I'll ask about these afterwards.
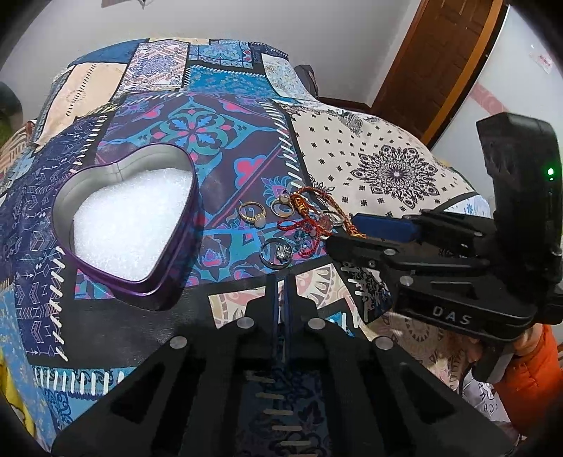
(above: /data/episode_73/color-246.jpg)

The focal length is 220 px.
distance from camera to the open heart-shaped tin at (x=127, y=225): 92 millimetres
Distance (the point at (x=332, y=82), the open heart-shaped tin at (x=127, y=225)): 1978 millimetres
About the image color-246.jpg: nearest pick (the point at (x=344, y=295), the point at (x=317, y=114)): The point at (x=344, y=295)
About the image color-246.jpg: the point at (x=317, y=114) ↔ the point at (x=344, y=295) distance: 222 millimetres
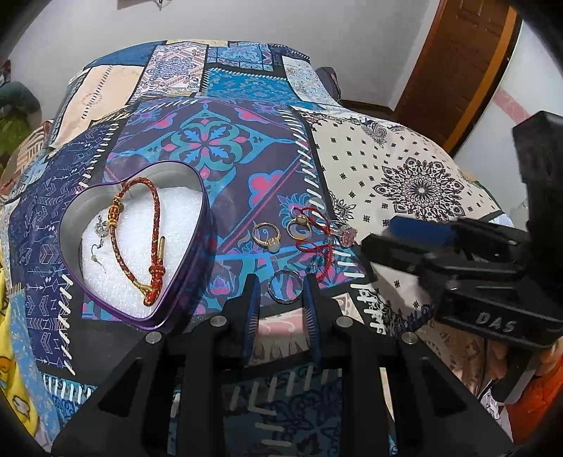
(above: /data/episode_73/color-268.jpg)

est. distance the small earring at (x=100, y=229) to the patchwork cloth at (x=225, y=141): 124 millimetres
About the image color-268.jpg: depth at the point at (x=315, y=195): 185 millimetres
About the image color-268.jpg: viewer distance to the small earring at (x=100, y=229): 95 millimetres
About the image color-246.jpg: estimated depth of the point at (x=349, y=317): 124 millimetres
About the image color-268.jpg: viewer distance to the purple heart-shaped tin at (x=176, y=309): 89 millimetres
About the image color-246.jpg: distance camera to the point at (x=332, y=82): 1534 millimetres
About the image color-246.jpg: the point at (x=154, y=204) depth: 102 millimetres
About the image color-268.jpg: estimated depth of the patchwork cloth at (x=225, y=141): 174 millimetres
